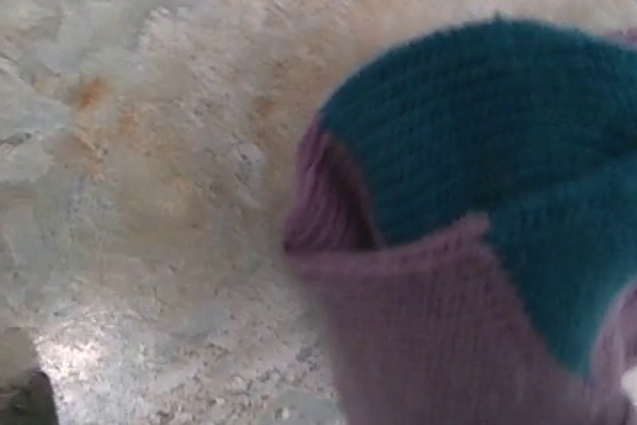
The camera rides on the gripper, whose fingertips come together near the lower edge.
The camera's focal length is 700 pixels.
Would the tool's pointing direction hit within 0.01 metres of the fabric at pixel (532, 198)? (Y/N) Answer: N
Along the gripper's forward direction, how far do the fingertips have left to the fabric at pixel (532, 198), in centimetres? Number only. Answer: 1
